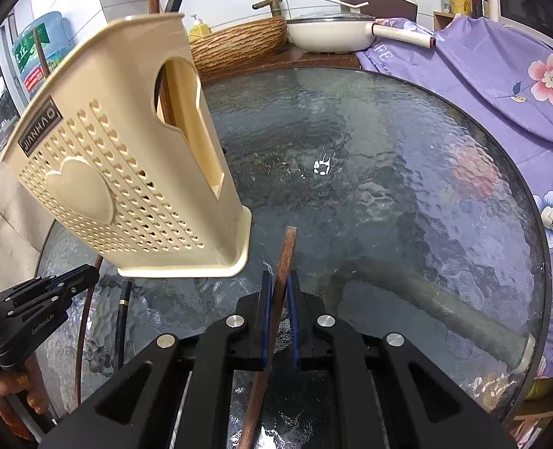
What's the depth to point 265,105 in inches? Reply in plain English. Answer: That's 12.8 inches.
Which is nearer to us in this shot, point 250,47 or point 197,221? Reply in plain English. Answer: It's point 197,221.
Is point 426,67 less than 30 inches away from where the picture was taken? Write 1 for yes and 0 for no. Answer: 1
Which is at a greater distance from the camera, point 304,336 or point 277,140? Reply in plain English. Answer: Point 277,140, I'd say.
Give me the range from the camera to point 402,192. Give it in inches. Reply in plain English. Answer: It's roughly 6.7 inches from the lens.
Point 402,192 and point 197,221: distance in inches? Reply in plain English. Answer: Looks like 6.3 inches.
